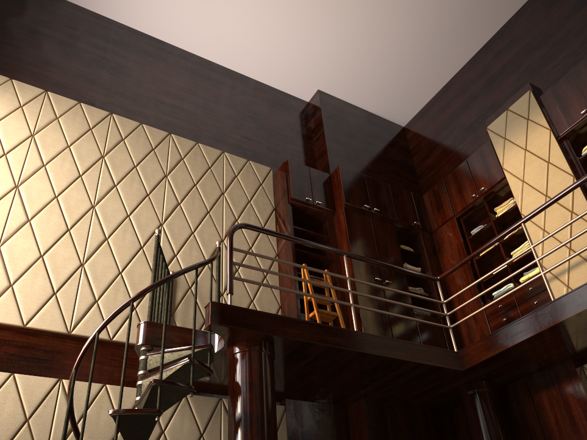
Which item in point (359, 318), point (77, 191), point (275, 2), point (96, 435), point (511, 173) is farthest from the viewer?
point (275, 2)

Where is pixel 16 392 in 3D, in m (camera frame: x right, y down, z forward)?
(-1.81, 1.13, 3.55)

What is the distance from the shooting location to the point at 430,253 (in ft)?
19.7

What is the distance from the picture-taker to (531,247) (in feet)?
13.5

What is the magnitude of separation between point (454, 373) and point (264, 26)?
4.38 m

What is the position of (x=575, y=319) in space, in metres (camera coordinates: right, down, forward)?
(1.93, 0.68, 3.69)

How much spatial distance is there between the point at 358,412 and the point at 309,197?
221 cm

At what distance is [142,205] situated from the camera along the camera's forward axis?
4.92 metres

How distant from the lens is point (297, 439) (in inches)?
174

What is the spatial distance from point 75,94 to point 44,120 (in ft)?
1.75

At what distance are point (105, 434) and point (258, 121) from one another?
3989 millimetres

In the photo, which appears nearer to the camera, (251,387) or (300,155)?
(251,387)

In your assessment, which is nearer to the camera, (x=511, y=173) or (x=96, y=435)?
(x=96, y=435)

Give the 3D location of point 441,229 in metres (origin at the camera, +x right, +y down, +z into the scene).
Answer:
(1.68, 0.11, 6.13)

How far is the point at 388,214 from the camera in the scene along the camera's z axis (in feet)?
19.6

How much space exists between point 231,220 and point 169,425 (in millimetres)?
2091

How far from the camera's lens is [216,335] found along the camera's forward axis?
3.79 meters

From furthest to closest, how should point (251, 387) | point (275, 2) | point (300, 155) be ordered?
point (300, 155)
point (275, 2)
point (251, 387)

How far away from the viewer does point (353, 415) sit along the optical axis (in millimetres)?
4732

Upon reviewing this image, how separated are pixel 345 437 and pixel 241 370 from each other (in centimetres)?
168

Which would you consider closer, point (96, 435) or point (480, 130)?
point (96, 435)

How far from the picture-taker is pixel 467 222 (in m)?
6.01

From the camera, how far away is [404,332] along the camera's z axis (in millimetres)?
5132
